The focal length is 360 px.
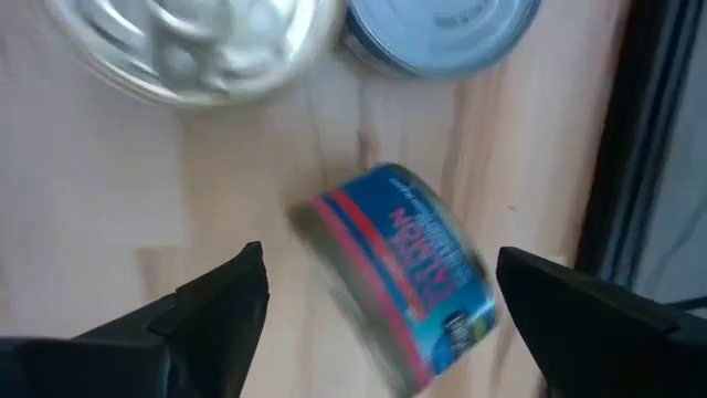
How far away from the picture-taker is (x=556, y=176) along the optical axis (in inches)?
8.21

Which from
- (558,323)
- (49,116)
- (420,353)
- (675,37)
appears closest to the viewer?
(558,323)

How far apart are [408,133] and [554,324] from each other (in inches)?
4.41

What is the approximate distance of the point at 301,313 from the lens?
0.187 metres

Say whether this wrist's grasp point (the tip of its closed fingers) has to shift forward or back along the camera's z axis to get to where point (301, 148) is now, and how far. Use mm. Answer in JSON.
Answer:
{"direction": "forward", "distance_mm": 53}

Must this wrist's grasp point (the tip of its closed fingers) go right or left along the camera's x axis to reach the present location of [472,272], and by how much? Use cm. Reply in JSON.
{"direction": "right", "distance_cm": 2.5}

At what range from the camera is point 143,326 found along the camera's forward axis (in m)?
0.060

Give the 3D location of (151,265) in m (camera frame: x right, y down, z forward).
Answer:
(-0.091, 0.028, 0.158)

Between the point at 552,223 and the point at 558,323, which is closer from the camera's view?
the point at 558,323

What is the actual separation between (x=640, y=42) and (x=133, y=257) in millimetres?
272

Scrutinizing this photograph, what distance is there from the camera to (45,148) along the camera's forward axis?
13.4 cm

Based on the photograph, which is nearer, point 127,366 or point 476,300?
point 127,366

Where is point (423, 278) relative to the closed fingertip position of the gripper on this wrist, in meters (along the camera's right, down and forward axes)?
(0.009, 0.005, 0.002)

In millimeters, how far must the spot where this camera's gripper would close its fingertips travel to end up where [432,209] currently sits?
24

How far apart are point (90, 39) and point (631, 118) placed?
24.5 centimetres

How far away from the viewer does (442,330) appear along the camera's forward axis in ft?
0.363

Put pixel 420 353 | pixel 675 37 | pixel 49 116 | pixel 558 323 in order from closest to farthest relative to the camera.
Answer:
pixel 558 323 → pixel 420 353 → pixel 49 116 → pixel 675 37

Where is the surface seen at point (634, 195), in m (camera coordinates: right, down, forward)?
(0.162, -0.004, 0.211)

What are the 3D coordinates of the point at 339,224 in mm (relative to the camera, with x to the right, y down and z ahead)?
(-6, 8, 116)

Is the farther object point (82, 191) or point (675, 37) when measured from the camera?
point (675, 37)

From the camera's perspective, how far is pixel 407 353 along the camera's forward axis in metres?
0.108

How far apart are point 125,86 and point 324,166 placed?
0.084m

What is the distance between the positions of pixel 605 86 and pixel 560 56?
37mm

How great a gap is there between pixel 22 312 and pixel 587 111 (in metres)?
0.289

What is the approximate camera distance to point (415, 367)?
0.109 meters

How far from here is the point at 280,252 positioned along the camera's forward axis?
17.4 cm

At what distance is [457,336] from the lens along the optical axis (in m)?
0.113
